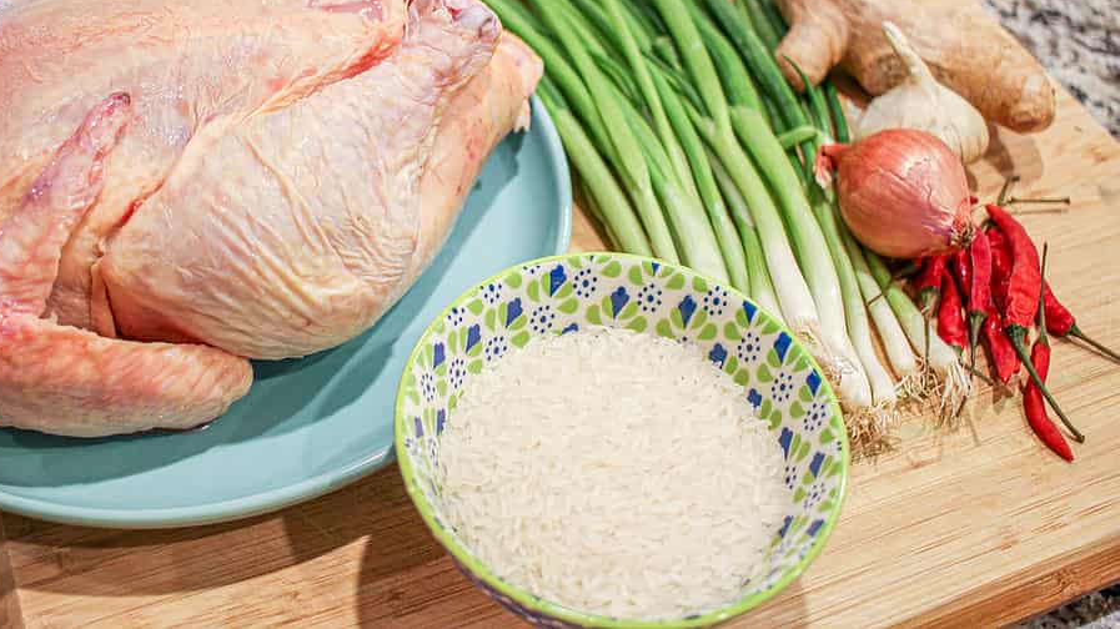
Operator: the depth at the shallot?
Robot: around 0.611m
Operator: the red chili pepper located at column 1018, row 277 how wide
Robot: around 0.010m
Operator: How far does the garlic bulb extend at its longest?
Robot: around 0.062m
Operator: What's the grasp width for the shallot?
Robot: around 0.046m
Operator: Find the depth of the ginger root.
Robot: around 0.681m
